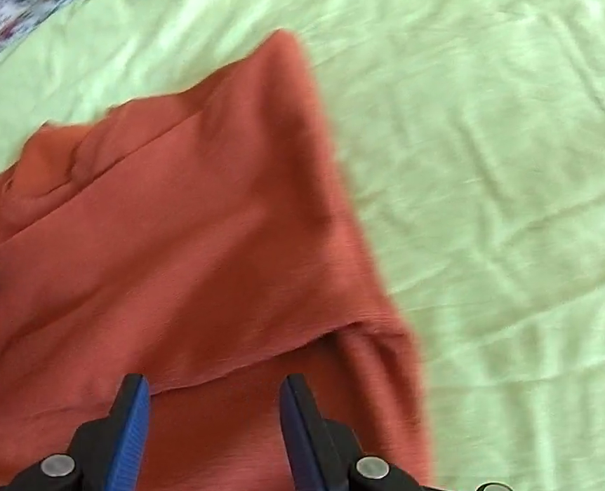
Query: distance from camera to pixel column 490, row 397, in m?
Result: 0.155
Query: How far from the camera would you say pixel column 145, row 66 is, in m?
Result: 0.351
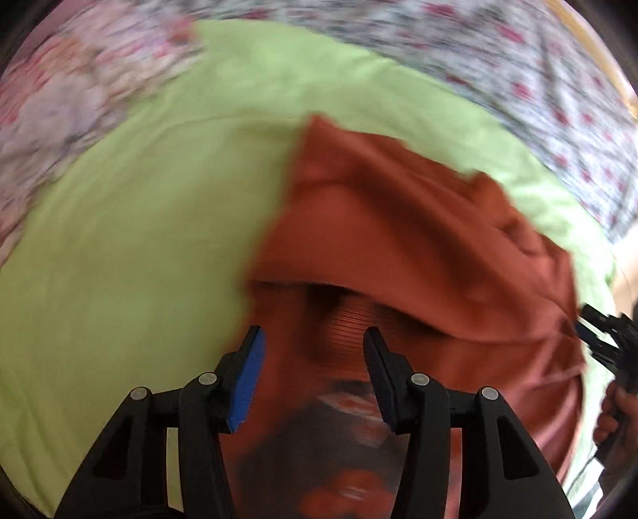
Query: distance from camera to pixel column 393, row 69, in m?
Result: 0.250
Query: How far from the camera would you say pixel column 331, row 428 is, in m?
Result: 0.131
